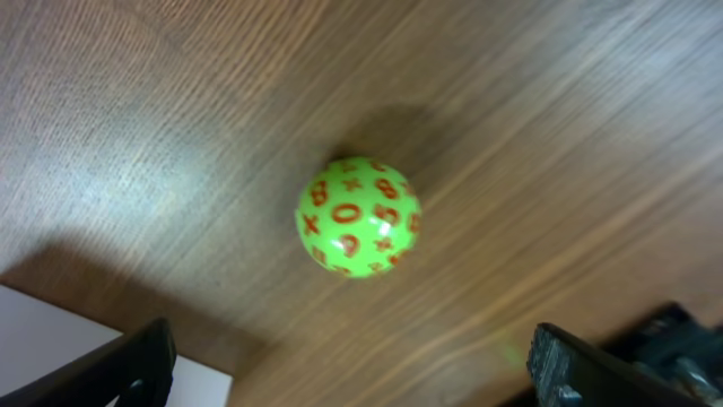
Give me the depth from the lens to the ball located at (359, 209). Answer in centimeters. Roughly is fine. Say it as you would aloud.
seventeen centimetres
